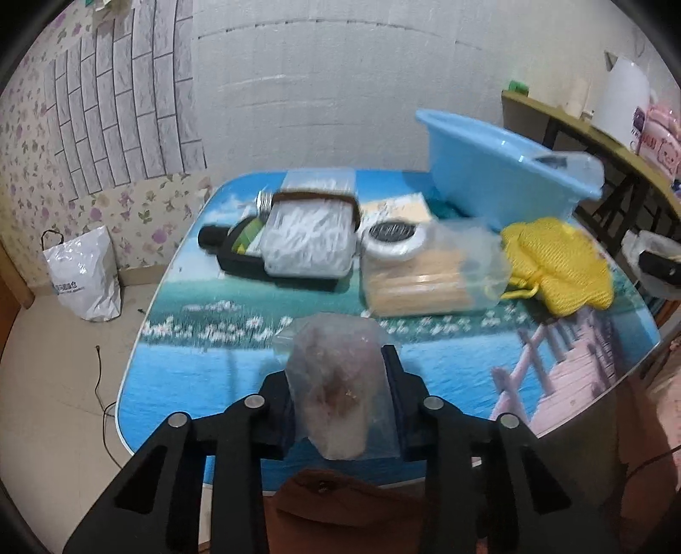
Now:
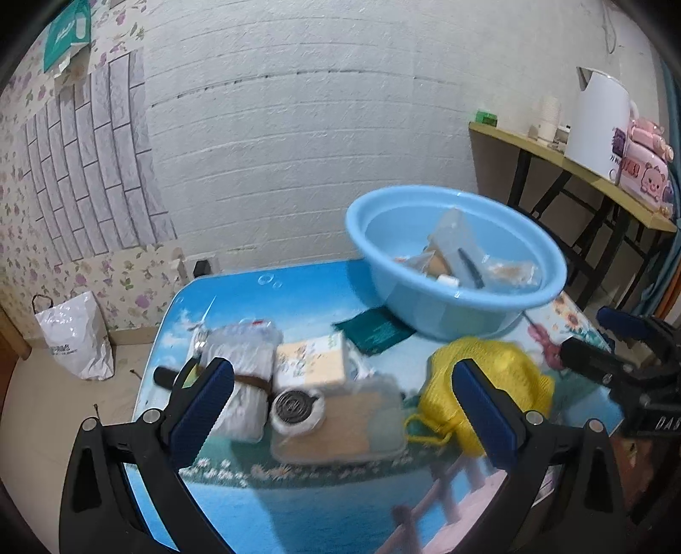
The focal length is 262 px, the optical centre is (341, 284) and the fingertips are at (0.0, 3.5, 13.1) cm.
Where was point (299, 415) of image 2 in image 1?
[401, 235]
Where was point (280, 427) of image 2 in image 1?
[379, 248]
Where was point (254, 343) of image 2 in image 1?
[344, 178]
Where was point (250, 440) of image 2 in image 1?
[339, 268]
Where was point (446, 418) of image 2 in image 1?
[530, 272]
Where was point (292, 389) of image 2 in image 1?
[385, 221]
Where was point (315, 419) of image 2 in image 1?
[419, 238]
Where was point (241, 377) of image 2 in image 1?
[335, 196]
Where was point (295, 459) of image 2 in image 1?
[394, 290]
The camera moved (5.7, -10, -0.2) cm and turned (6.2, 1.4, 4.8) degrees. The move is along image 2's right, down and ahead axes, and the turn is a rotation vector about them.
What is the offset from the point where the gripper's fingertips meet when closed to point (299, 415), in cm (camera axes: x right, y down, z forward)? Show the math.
Same point in image 1: (401, 235)
Lens distortion: too large to triangulate
Estimated depth ≈ 15.4 cm
Right of the camera ≈ -2.8 cm
Down from the camera ≈ 8.5 cm
From the fingertips = (right, down, depth) - fingertips = (-2.8, 8.5, 15.4) - (0.0, 3.5, 13.1) = (-2.8, 5.0, 2.3) cm
If I closed now, would that point be between the fingertips? no
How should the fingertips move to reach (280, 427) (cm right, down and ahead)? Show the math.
Same point in image 1: (379, 248)
Lens distortion: too large to triangulate
Estimated depth ≈ 15.0 cm
Right of the camera ≈ -4.0 cm
Down from the camera ≈ 9.4 cm
From the fingertips = (right, down, depth) - fingertips = (-4.0, 9.4, 15.0) - (0.0, 3.5, 13.1) = (-4.0, 5.9, 1.9) cm
If I closed now, would that point be between the fingertips? no
